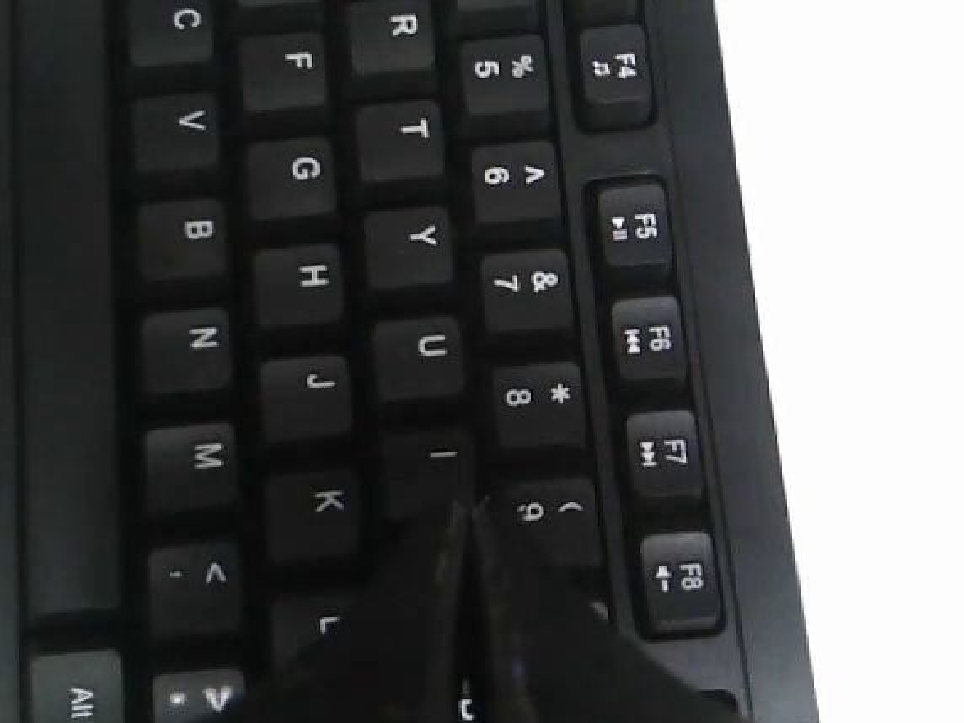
How far should the hand move laterally to line up with the keyboard near <295, 273>?
left: 27 mm

Along the approach direction, how far is the keyboard near <295, 273> past the fingertips?
around 32 mm

